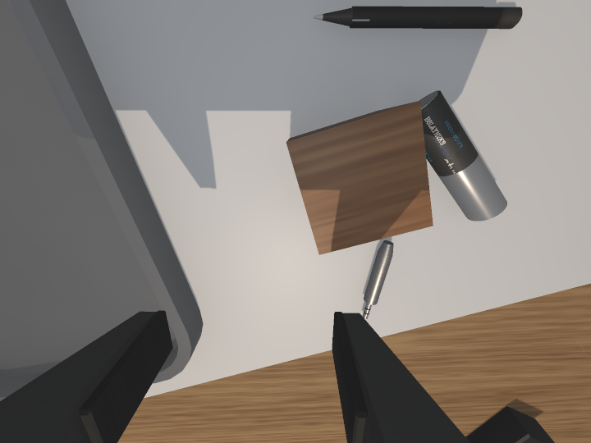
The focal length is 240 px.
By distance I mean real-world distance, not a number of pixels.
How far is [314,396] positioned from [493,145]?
20.8 cm

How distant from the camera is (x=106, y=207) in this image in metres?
0.133

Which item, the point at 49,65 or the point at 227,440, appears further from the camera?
the point at 227,440

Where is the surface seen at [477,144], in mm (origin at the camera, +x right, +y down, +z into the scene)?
(92, -39, 123)

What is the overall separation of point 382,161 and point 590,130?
0.409 feet

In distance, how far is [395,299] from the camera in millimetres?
157

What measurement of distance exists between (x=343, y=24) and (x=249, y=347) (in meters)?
0.194

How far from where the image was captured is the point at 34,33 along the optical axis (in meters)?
0.092

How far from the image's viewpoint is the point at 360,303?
6.25 inches

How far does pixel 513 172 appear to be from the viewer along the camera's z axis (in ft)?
0.420

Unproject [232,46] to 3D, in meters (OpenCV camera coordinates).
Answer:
(-0.028, -0.079, 0.109)

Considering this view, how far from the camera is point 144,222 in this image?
4.91 inches

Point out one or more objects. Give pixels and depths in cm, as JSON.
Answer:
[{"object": "plug", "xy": [377, 276], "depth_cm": 14.2}, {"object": "battery", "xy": [459, 162], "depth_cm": 10.9}, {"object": "pen", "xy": [426, 17], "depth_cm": 9.9}, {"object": "block", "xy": [364, 177], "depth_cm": 8.5}]

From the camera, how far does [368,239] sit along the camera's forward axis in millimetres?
94

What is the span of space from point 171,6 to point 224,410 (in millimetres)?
264

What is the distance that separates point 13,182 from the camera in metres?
0.129

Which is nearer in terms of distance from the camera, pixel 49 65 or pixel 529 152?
pixel 49 65

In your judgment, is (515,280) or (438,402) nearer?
(515,280)
